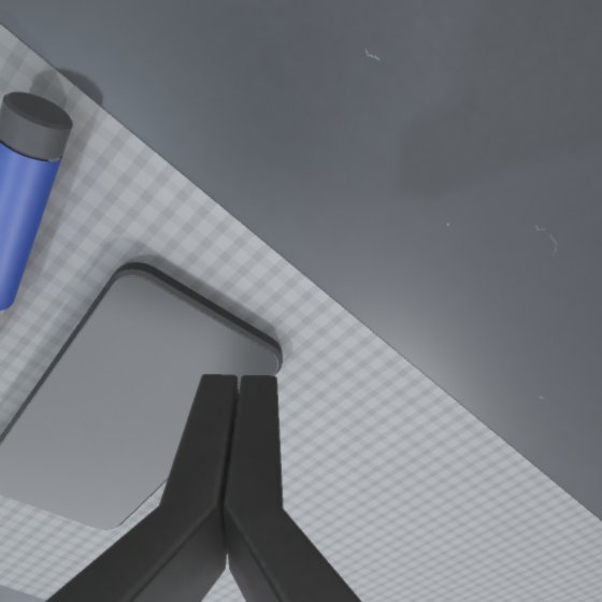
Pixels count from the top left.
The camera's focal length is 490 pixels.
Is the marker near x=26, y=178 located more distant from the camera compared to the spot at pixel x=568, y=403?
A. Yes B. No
B.
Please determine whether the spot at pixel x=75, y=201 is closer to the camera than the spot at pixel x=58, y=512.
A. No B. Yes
B.
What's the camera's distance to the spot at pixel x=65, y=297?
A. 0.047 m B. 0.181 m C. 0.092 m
B.
